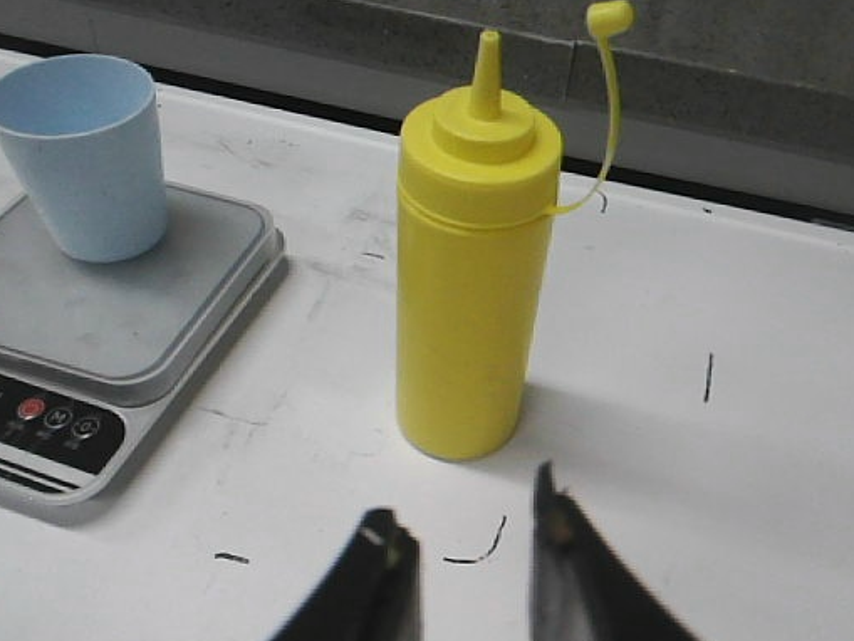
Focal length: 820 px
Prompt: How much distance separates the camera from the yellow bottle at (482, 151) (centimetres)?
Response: The camera is 29 centimetres from the yellow bottle at (482, 151).

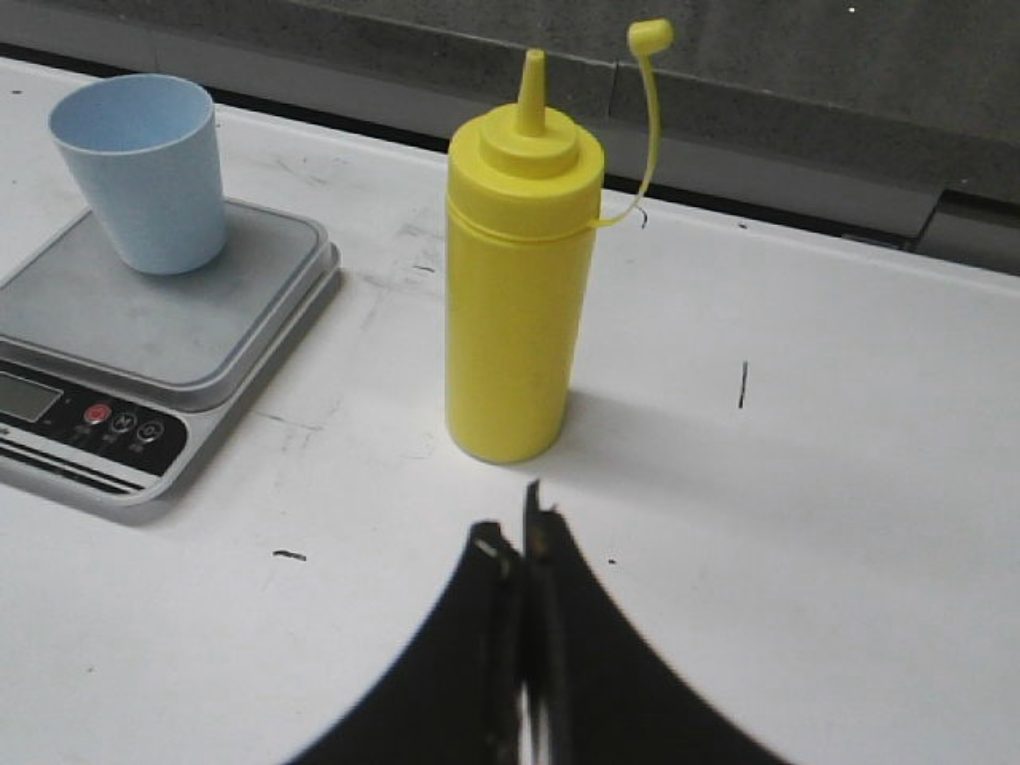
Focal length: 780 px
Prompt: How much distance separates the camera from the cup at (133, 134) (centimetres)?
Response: The camera is 42 centimetres from the cup at (133, 134).

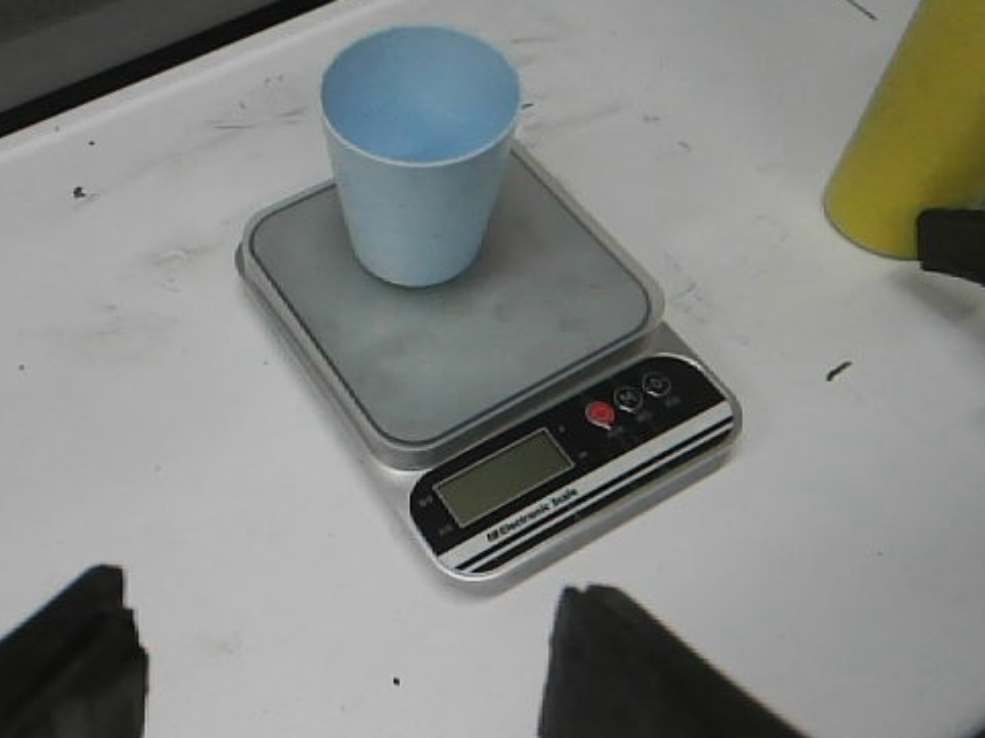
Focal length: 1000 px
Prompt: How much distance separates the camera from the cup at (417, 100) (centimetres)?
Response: The camera is 40 centimetres from the cup at (417, 100).

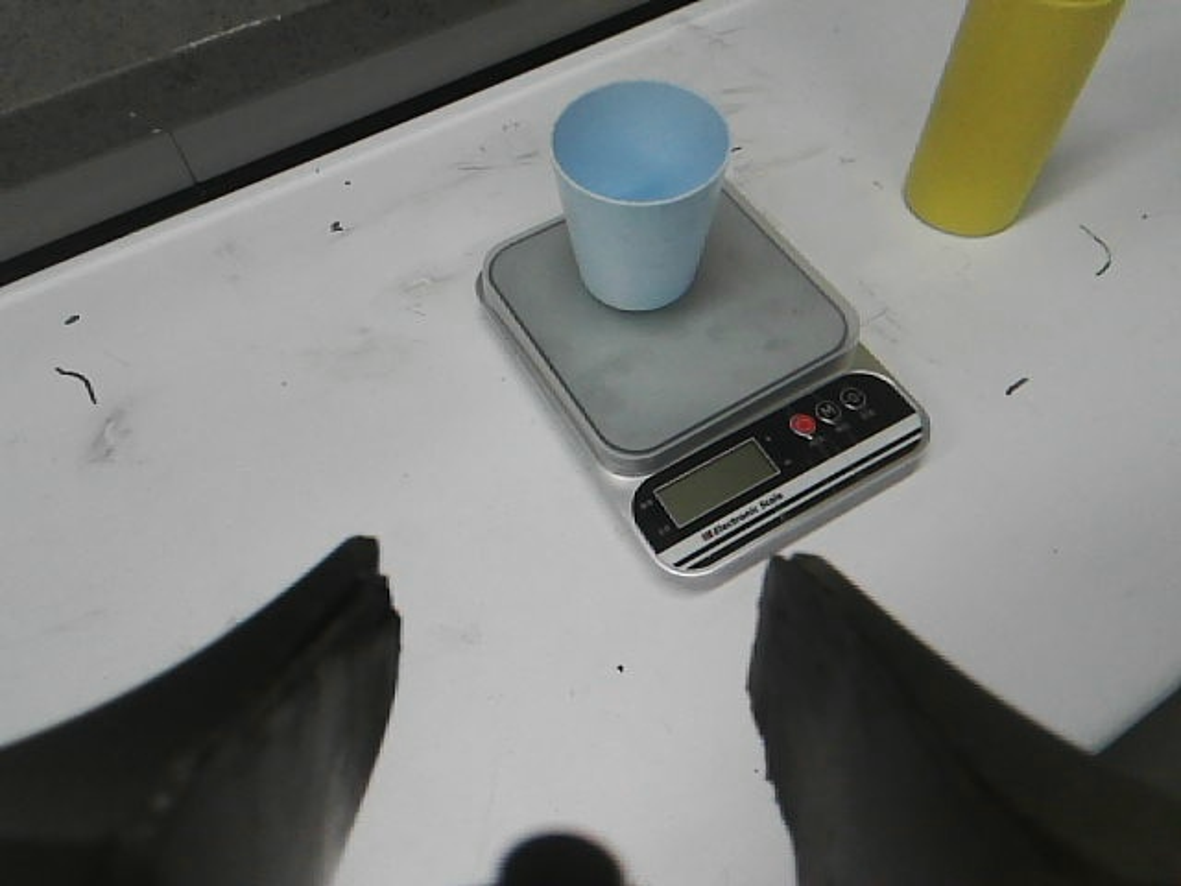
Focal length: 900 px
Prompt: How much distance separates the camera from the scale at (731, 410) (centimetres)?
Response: The camera is 40 centimetres from the scale at (731, 410).

